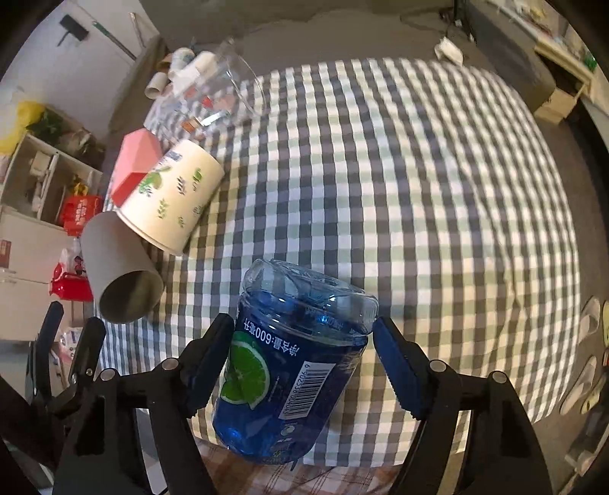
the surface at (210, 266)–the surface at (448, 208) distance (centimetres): 20
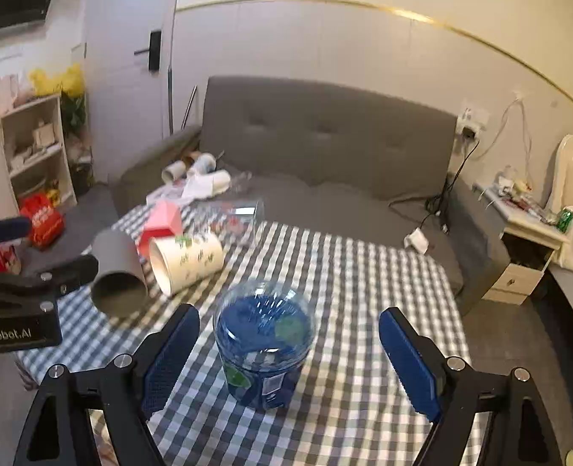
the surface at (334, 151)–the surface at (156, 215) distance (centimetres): 88
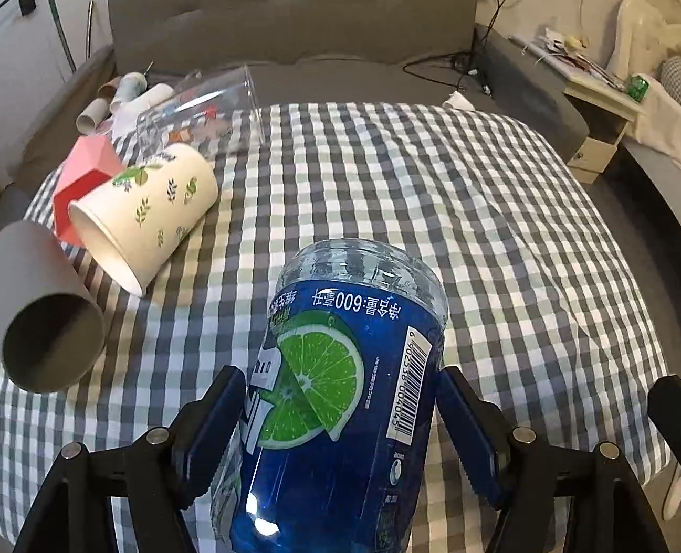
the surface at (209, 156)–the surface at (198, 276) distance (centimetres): 12
